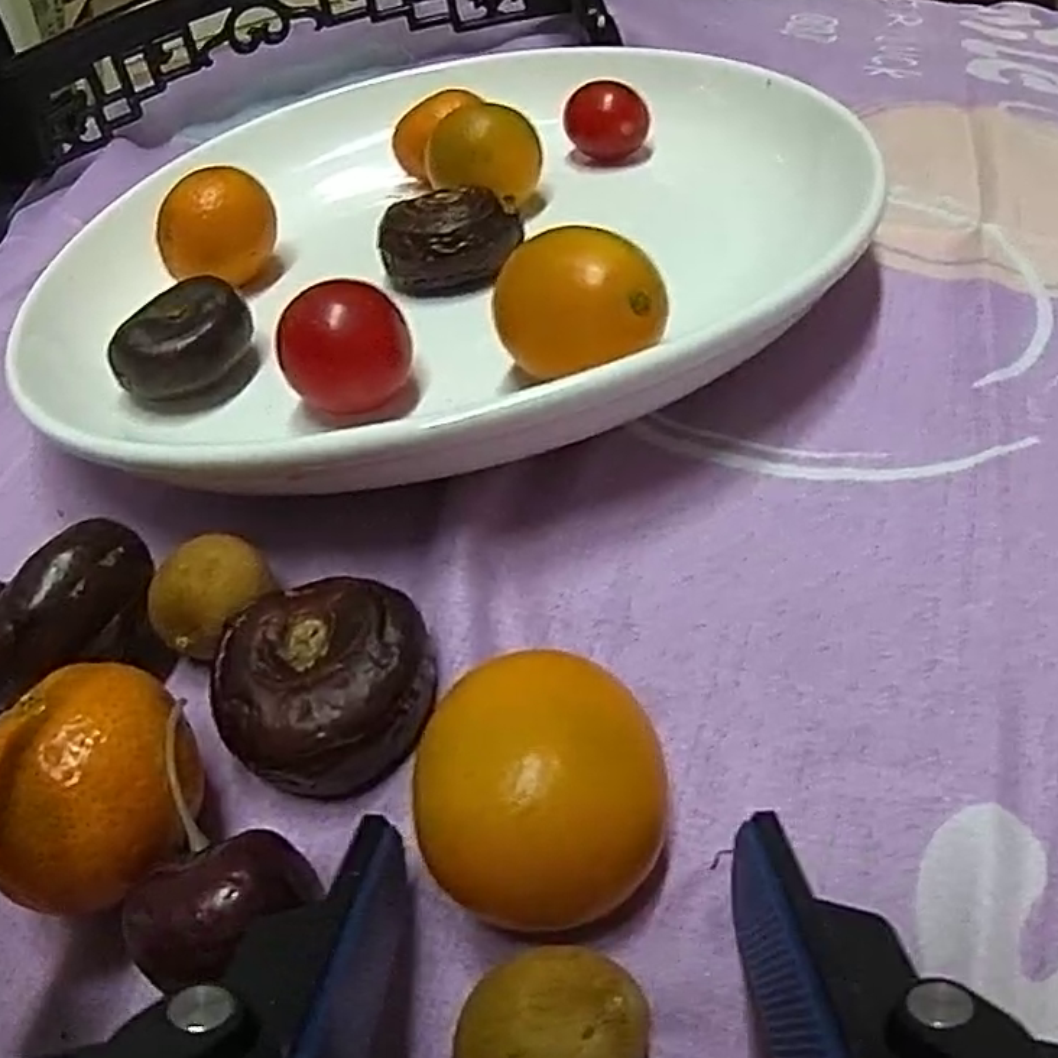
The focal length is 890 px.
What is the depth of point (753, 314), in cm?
15.6
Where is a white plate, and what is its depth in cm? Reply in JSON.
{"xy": [758, 187], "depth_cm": 24.6}
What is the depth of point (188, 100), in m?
0.437
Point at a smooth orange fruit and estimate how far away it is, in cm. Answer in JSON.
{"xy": [541, 768], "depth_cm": 11.1}
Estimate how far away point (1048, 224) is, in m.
0.231
